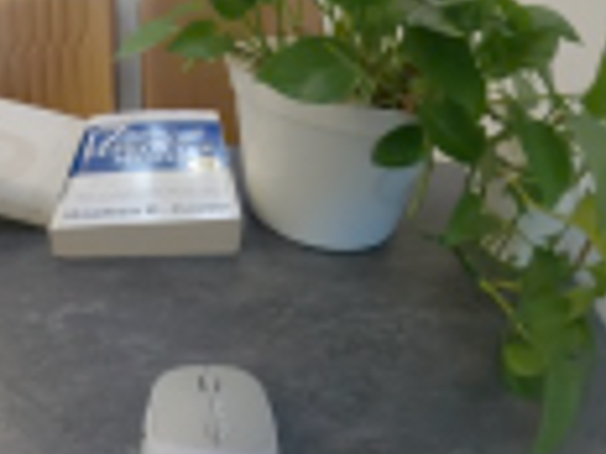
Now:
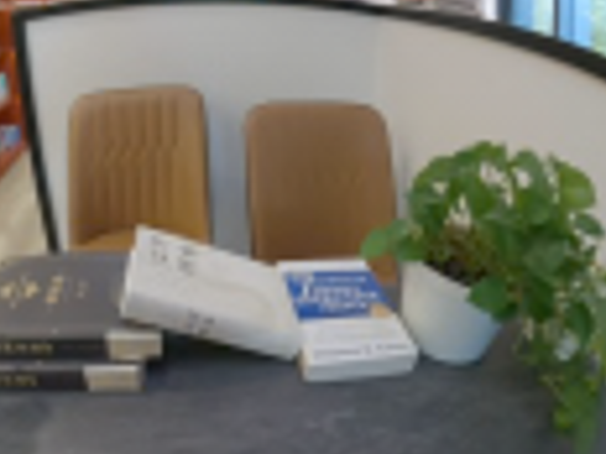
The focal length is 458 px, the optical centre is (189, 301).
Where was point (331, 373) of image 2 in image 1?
[91, 243]
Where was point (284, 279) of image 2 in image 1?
[85, 131]
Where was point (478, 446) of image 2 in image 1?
[331, 389]
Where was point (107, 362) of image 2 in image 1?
out of view
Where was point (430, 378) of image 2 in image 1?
[271, 266]
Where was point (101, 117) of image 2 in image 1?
[8, 13]
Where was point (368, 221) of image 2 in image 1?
hidden
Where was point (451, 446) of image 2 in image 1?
[273, 381]
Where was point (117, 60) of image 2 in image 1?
out of view
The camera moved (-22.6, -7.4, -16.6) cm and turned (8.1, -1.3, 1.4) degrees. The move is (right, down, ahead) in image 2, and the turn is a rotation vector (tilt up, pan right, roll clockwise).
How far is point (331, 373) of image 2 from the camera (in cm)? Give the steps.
In image 1: (91, 243)
Lens distortion: too large to triangulate
Depth by eye ≈ 49.8 cm
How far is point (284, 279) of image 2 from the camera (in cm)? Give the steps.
In image 1: (85, 131)
Lens distortion: too large to triangulate
Depth by eye ≈ 61.6 cm
